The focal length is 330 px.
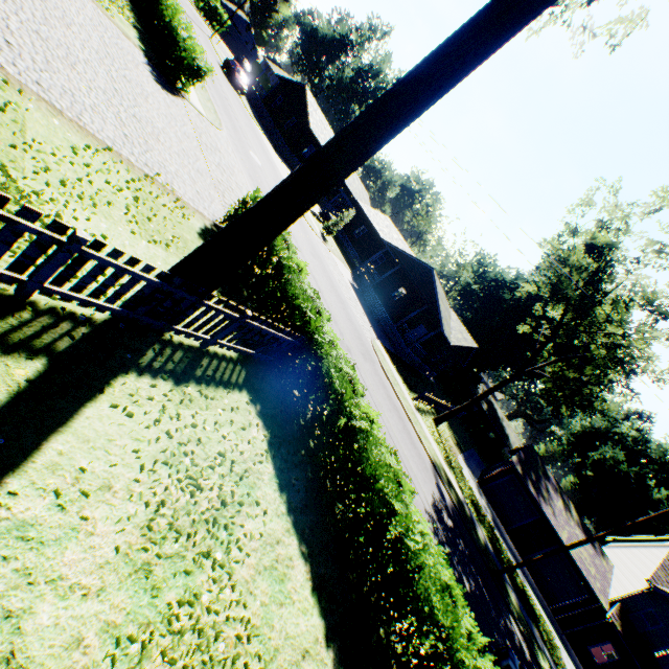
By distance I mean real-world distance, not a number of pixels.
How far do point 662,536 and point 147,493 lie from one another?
40406 millimetres

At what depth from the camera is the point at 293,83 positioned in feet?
137

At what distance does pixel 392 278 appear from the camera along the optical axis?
37594mm

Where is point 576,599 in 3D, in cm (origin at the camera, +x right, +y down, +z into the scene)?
(1771, 1940, 2448)

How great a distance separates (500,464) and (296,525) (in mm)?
33795

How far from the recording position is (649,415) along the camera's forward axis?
57.0 metres

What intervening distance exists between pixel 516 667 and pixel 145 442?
439 inches

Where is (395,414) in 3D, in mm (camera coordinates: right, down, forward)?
(3231, 4225, 17672)

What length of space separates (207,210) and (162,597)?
10440mm

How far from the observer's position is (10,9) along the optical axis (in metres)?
7.72

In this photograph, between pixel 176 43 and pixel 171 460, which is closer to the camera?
pixel 171 460

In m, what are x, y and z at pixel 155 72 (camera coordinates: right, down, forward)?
(-7.84, -11.45, 14.63)

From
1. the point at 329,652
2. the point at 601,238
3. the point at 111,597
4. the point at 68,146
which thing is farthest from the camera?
the point at 601,238

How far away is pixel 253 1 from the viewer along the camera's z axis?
74438 millimetres

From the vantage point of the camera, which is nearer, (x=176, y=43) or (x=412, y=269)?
(x=176, y=43)

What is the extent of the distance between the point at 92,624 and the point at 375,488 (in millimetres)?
4796

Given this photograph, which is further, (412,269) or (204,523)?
(412,269)

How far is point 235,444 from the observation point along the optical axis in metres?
6.14

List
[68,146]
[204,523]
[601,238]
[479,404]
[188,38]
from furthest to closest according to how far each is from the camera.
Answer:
1. [479,404]
2. [601,238]
3. [188,38]
4. [68,146]
5. [204,523]

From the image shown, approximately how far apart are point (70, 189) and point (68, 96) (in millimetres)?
3557

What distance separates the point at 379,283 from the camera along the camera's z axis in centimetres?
3812

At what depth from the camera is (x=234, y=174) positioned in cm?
1633

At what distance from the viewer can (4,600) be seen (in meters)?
2.80
